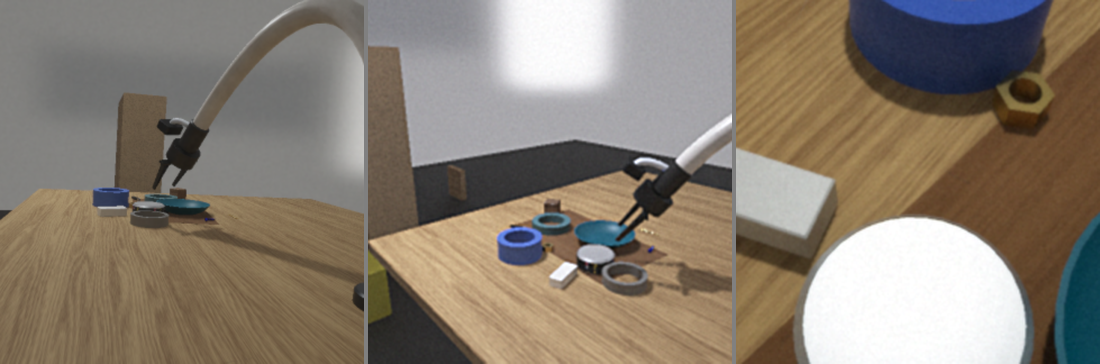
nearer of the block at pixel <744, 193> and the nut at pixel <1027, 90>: The block.
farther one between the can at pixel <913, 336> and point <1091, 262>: Point <1091, 262>.
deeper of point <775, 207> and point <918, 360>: Point <775, 207>.
